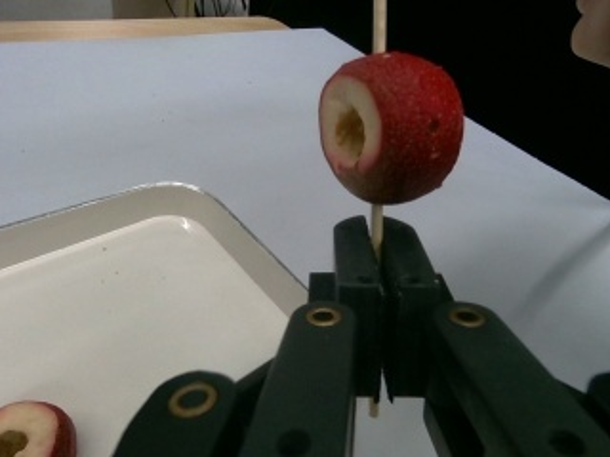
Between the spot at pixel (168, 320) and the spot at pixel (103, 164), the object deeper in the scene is the spot at pixel (103, 164).
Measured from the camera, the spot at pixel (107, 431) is 15 cm away.
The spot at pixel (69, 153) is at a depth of 26 cm.
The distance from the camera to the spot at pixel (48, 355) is 17 cm.
